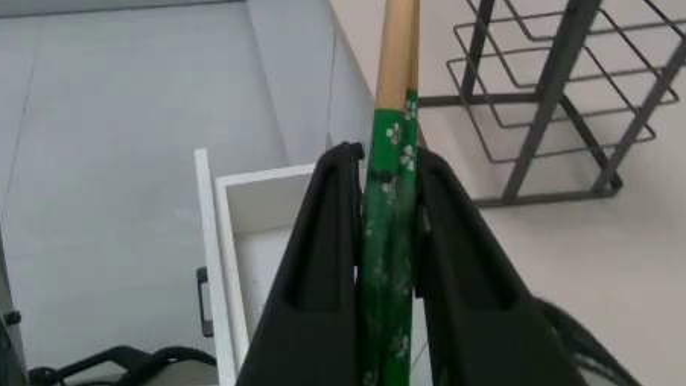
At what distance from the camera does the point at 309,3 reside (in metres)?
0.720

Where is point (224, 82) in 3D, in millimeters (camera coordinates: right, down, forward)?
(-375, -345, 1536)

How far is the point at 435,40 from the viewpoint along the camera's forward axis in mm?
502

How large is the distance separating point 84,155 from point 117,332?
55.2 centimetres

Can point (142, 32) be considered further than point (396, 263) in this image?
Yes

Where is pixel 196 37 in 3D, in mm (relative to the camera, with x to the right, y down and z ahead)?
(-504, -534, 1673)

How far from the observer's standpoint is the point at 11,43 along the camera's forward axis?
1657 millimetres

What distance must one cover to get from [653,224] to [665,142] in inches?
4.16

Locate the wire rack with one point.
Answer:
(592, 53)

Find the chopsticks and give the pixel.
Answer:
[397,6]

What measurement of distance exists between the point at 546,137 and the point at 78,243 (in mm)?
1165

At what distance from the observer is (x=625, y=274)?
1.143 ft

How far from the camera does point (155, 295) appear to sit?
45.19 inches

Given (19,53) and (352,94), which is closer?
(352,94)

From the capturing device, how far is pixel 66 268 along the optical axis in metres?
1.181

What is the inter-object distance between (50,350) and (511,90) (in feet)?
3.546

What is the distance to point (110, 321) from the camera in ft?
3.637

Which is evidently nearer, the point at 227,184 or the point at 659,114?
the point at 659,114

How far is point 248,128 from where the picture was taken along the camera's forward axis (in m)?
1.424
